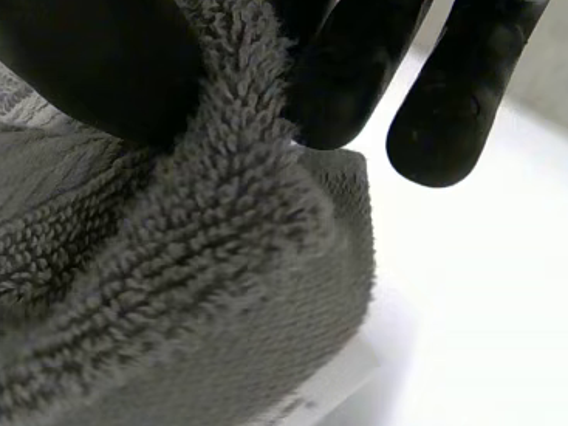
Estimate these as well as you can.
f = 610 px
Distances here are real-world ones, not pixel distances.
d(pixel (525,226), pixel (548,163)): 117 millimetres.
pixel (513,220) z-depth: 452 millimetres.
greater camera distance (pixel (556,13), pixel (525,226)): Pixel (556,13).
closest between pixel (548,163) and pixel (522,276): Pixel (522,276).
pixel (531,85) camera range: 629 millimetres.
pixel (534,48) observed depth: 617 millimetres.
